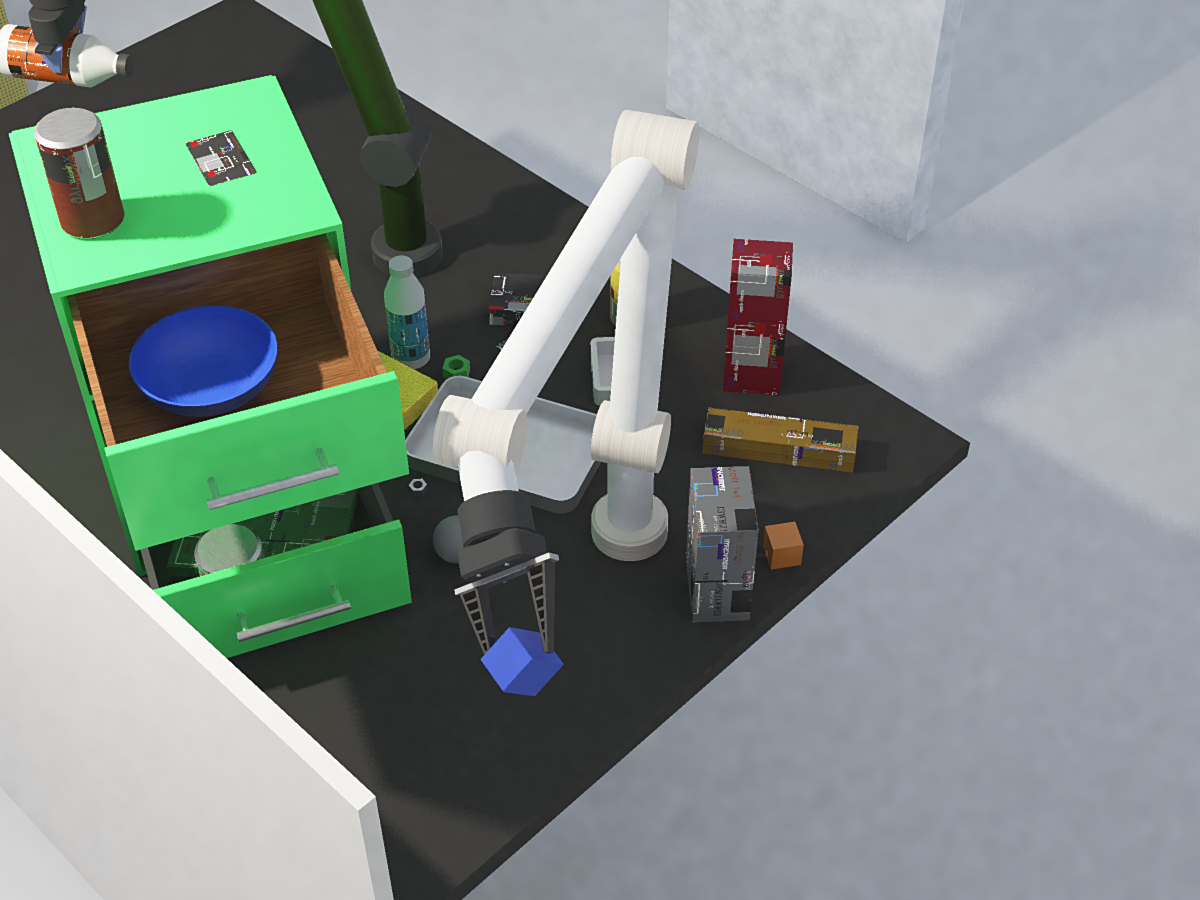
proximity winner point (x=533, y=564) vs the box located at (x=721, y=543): Point (x=533, y=564)
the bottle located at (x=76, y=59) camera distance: 230 cm
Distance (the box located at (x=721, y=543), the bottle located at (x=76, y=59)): 111 cm
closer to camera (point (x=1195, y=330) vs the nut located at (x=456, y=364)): The nut located at (x=456, y=364)
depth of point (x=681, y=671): 196 cm
